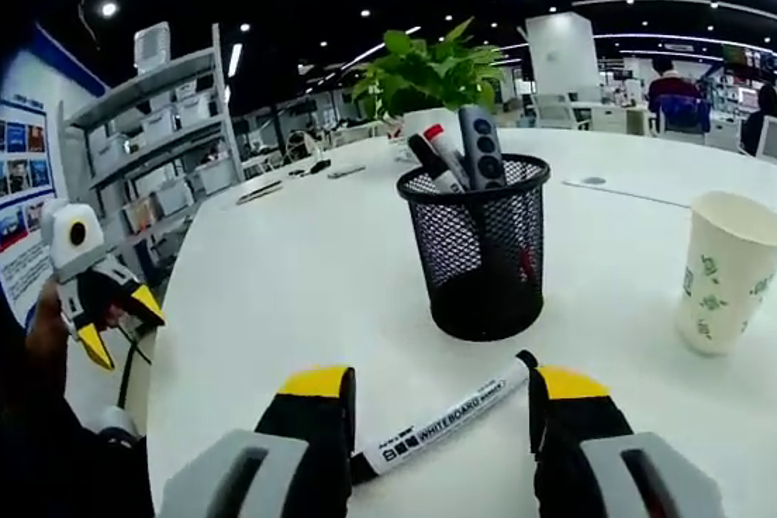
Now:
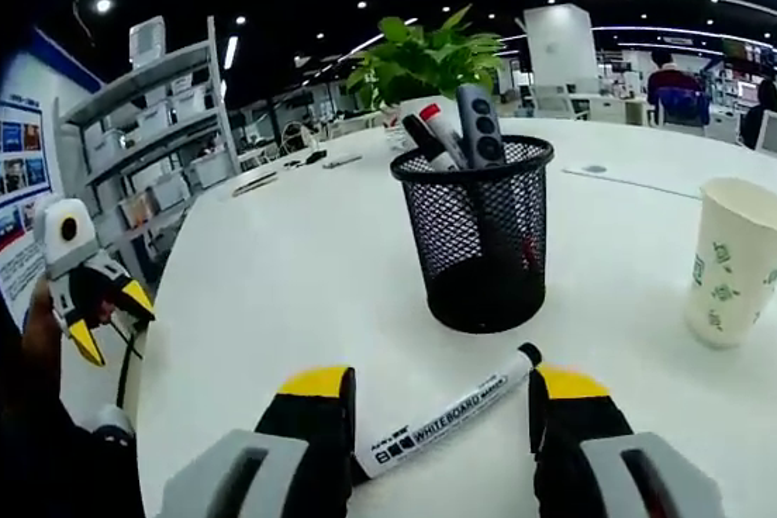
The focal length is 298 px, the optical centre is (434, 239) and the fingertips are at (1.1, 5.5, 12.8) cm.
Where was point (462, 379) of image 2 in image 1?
[462, 382]
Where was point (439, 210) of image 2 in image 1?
[443, 228]
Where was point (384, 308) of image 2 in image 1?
[387, 317]
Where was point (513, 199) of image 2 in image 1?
[511, 217]
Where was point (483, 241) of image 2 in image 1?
[484, 256]
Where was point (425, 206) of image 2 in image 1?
[430, 223]
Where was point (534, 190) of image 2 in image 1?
[531, 208]
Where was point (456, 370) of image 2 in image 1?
[456, 374]
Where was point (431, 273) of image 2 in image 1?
[434, 284]
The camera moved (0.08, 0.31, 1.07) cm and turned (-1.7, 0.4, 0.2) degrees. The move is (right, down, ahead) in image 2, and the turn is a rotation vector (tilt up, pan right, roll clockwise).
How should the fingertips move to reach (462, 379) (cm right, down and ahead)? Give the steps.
In image 1: (462, 382)
Lens distortion: small
With the camera's turn undone = (462, 382) rotated by (1.7, -0.4, -0.2) degrees = (460, 371)
Disparity in y = 371 - 379 = -8 px, too small to triangulate
Depth: about 14.2 cm
Right of the camera: about 1.5 cm
Down from the camera: about 7.3 cm
Offset = (right, down, depth) - fingertips = (1.5, 7.3, 14.2) - (1.1, 5.5, 12.8) = (0.4, 1.8, 1.4) cm
Between the fingers? maybe
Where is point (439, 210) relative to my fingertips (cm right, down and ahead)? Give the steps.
In image 1: (443, 228)
Lens distortion: small
With the camera's turn undone = (443, 228) rotated by (1.7, -0.4, -0.2) degrees = (441, 219)
Disparity in y = 219 - 210 = 9 px, too small to triangulate
Depth: about 14.1 cm
Right of the camera = (x - centre x) * depth / focal length = (439 - 434) * 14.1 / 298 = 0.2 cm
Down from the camera = (y - centre y) * depth / focal length = (210 - 239) * 14.1 / 298 = -1.4 cm
Offset = (right, down, depth) - fingertips = (0.2, -1.4, 14.1) - (1.1, 5.5, 12.8) = (-0.9, -6.9, 1.3) cm
Between the fingers? no
